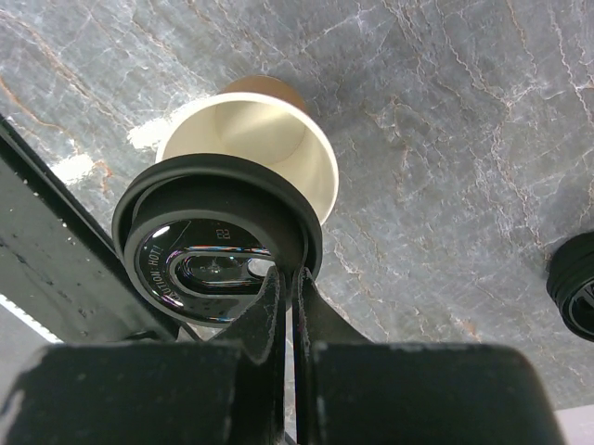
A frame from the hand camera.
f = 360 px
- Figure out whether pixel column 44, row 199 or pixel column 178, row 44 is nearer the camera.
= pixel column 178, row 44
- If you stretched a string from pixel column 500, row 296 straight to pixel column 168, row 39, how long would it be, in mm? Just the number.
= 366
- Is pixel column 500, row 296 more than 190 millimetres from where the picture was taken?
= Yes
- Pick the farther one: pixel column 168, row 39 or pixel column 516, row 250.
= pixel column 516, row 250
